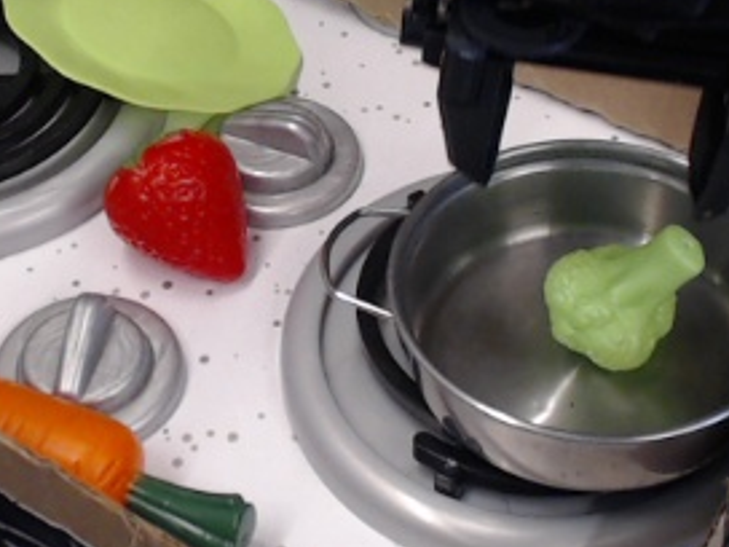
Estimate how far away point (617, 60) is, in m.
0.369
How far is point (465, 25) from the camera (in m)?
0.364
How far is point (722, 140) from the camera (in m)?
0.372
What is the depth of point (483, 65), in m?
0.365
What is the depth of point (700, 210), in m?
0.392
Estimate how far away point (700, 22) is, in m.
0.346
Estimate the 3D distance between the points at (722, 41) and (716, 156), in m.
0.028
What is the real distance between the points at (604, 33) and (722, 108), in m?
0.037
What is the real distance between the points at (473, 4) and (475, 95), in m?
0.022
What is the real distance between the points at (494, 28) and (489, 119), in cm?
2.5
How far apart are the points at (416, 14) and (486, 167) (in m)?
0.046
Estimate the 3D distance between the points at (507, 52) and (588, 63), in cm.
2.1
